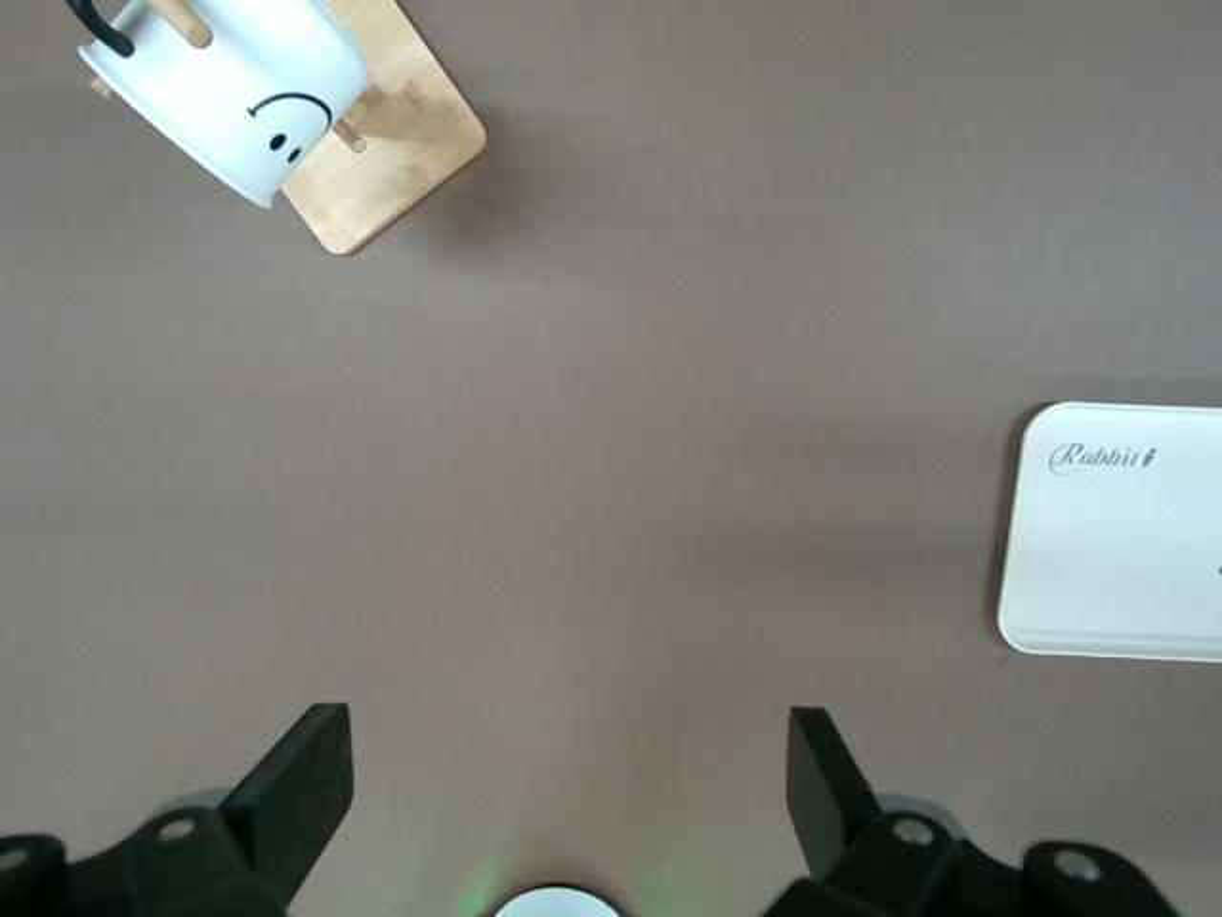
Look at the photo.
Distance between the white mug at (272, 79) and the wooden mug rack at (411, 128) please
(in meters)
0.280 m.

